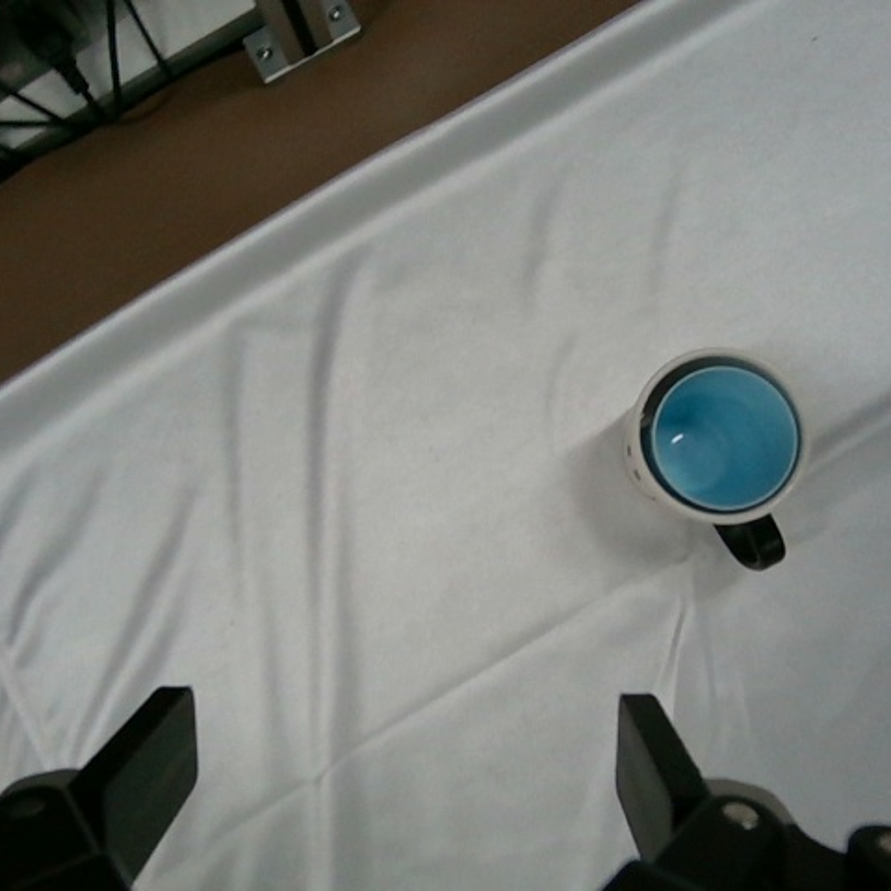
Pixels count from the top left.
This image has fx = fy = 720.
Prompt: tool tip to the white mug located at (648,451), in tool frame
Measure in centimetres.
Response: 12 cm to the right, 4 cm up and 23 cm forward in the gripper frame.

Prompt: Needed: the hand-frame displacement taking the fingertips to the cloth located at (374,464). Measure in centimetres.
Response: You'd move 4 cm to the left, 3 cm up and 32 cm forward.

Prompt: Tell me whether the jaws would still fall short of the blue cup located at (728,439) once pushed 46 cm along their axis. Reply YES or NO.
Response: NO

Prompt: How far should the hand move laterally to line up with the blue cup located at (728,439) in centimetres?
Response: Just about 18 cm to the right.

